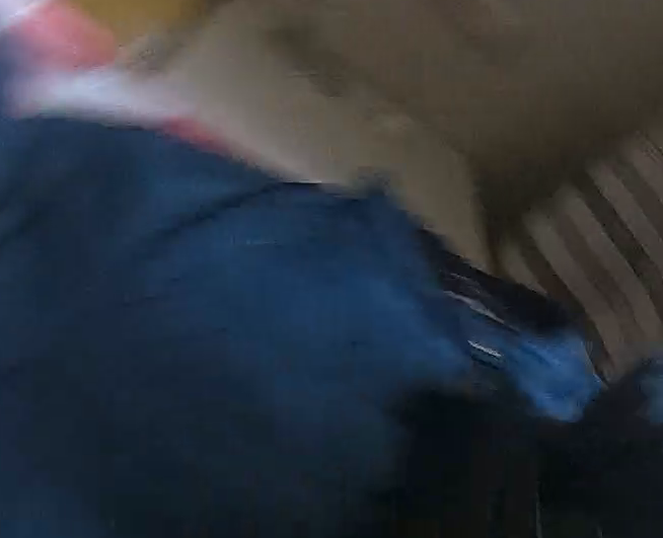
Input: I need the actual distance from pixel [337, 11] to pixel [95, 270], not the on-screen one. No need to be exact.
Output: About 97 cm
Input: Is pixel [95, 270] nearer the camera than pixel [434, 31] is? (yes/no)
Output: Yes
Input: Is pixel [221, 486] in excess of 7.1 cm from the lens? (yes/no)
Output: Yes
Input: So how far away from us is pixel [337, 11] in this picture? No need to be exact.
Output: About 101 cm
Input: In this picture, how far from the camera is pixel [546, 272]? No need to be exact.
Output: About 92 cm
Input: Which of pixel [662, 42] or pixel [47, 307] is the shorter distance from the camera?
Output: Pixel [47, 307]
